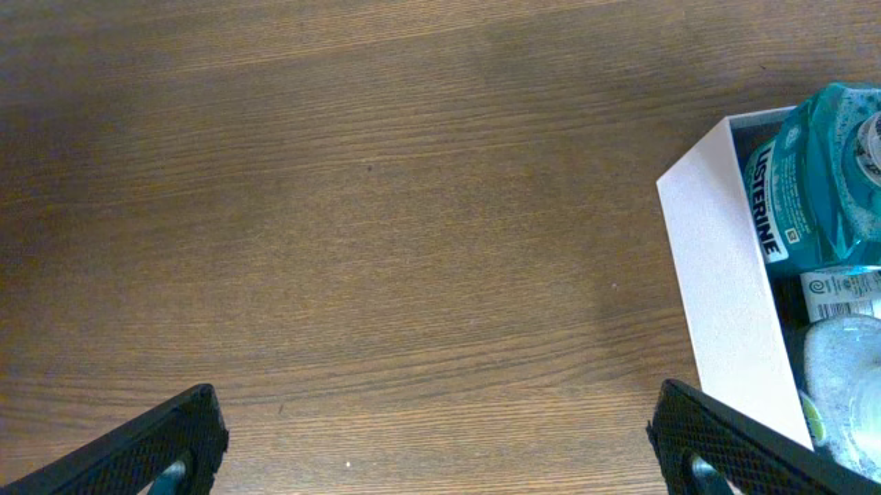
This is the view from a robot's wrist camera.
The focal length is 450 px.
Estimate the left/right move needed to align the gripper with the bottle located at x=812, y=172.
6.0 in to the right
How far should I advance the hand so its fingertips are level with the bottle located at x=812, y=172?
4.1 in
Using the camera on my hand, how far up or down is the bottle located at x=812, y=172 from where I point?
0.8 in up
